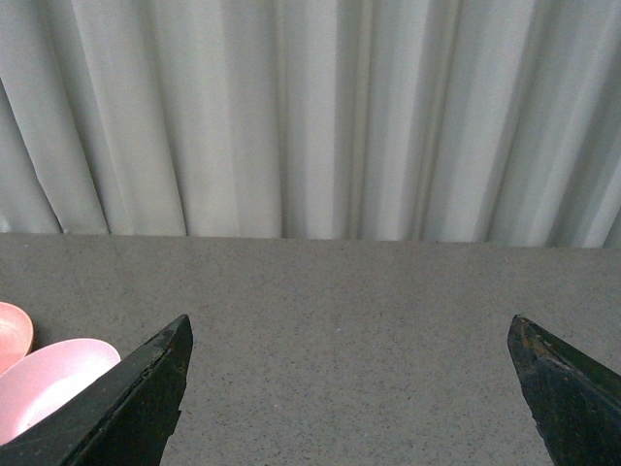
what is distance of the plate near (x=52, y=374) to the camera
Options: 254.1 centimetres | 41.6 centimetres | 139.1 centimetres | 76.1 centimetres
41.6 centimetres

Sideways move to line up with the plate near (x=52, y=374), please.
Options: 29.0 centimetres to the right | 29.0 centimetres to the left
29.0 centimetres to the left

Gripper frame: the plate near (x=52, y=374)'s up/down offset from the tool axis?
Options: 26.7 centimetres up | 26.7 centimetres down
26.7 centimetres down

